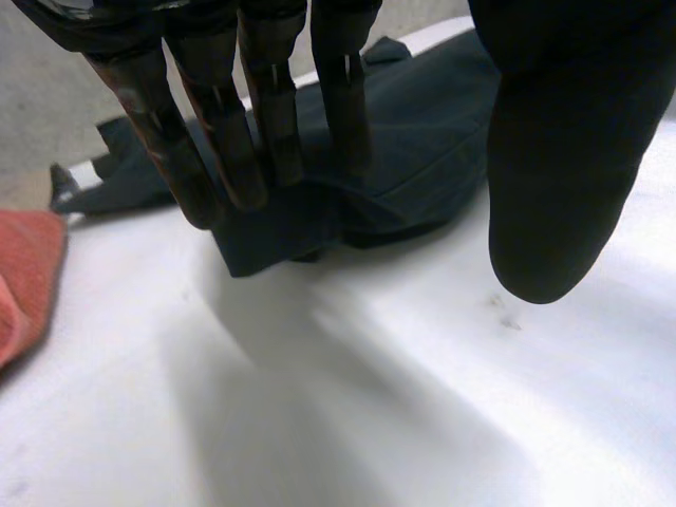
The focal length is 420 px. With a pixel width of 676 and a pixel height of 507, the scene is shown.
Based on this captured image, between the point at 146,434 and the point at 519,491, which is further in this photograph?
the point at 146,434

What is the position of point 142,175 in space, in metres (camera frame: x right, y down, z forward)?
(-0.188, -0.078, 0.394)

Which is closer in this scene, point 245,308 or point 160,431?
point 160,431

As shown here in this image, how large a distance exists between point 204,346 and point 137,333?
5.4 centimetres

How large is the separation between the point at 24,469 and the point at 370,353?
6.54 inches

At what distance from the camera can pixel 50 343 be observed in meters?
0.261

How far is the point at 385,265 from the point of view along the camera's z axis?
9.38 inches

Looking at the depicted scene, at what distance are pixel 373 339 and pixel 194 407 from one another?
9.1 centimetres

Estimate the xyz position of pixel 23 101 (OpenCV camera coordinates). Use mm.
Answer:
(-450, -222, 587)

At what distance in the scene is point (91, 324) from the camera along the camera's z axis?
268 millimetres

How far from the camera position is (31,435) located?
0.664 ft

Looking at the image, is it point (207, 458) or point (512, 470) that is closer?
point (512, 470)

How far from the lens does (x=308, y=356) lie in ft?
0.664

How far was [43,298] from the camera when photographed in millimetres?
277

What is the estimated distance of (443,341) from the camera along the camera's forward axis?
19.0 cm

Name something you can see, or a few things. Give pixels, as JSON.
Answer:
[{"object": "shorts", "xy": [423, 137]}]

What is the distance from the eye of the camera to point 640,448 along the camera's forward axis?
0.457 feet

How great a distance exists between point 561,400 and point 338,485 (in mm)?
91
